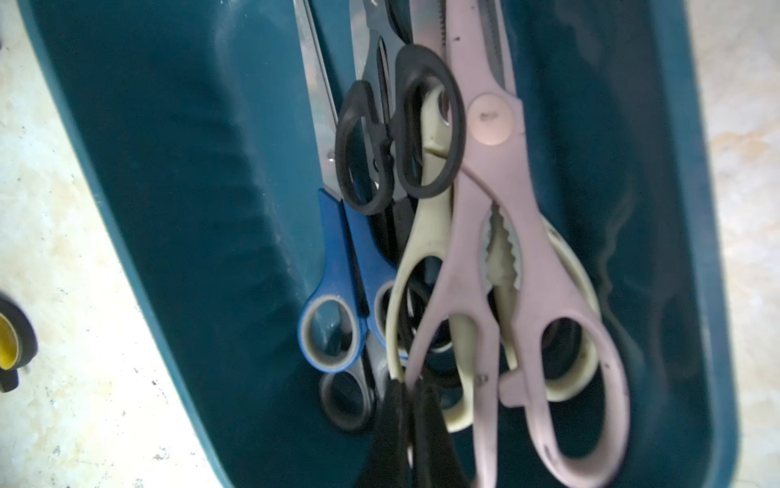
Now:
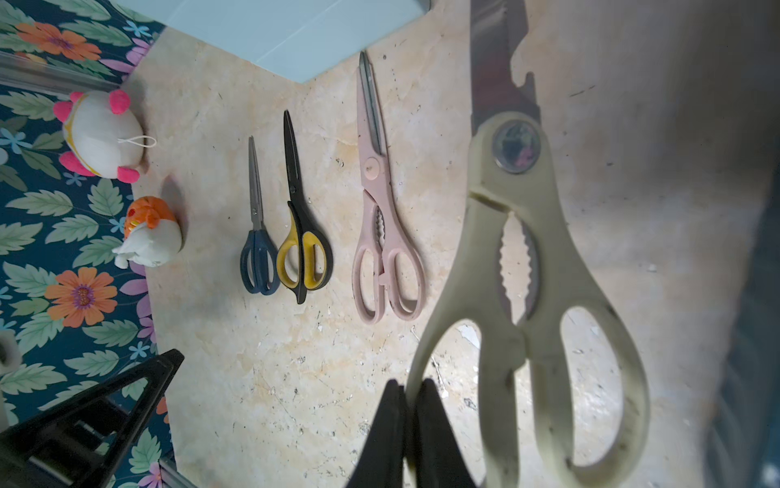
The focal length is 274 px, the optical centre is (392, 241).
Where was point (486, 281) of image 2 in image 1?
moved
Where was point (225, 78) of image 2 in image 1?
out of view
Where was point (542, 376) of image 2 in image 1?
moved
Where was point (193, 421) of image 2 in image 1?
out of view
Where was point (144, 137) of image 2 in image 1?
out of view
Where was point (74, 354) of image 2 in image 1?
out of view
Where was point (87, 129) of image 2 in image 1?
out of view
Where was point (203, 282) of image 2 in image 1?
out of view
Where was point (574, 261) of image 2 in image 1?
moved
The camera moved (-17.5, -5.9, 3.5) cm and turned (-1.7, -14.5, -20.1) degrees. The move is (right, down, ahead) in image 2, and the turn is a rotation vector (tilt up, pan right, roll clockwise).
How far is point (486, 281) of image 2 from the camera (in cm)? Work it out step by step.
Match in image 1: it moved, so can't triangulate
Depth ≈ 8.0 cm
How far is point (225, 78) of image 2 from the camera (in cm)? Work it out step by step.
Match in image 1: out of view, so can't triangulate
Depth ≈ 32.1 cm
